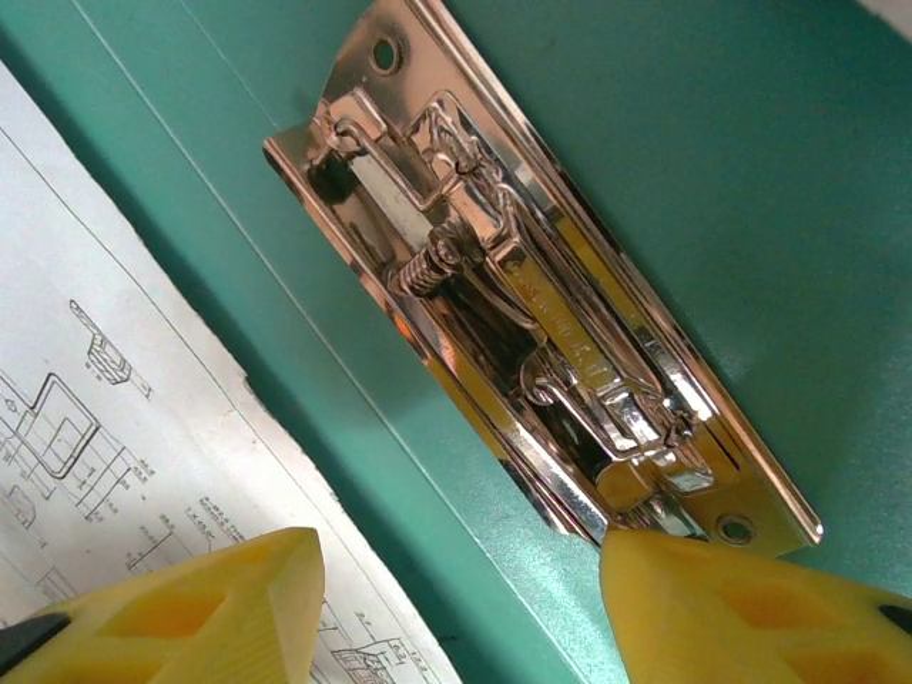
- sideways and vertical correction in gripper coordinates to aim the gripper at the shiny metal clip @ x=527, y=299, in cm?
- You'd move 0.9cm right and 4.1cm up.
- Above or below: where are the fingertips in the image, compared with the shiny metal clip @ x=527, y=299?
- In the image, the fingertips are below the shiny metal clip @ x=527, y=299.
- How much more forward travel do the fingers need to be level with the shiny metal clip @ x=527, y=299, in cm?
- Roughly 1.1cm ahead of the tips.
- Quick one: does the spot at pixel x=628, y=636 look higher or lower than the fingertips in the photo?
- In the photo, the spot at pixel x=628, y=636 appears lower than the fingertips.
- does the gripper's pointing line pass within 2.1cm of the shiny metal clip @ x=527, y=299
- no
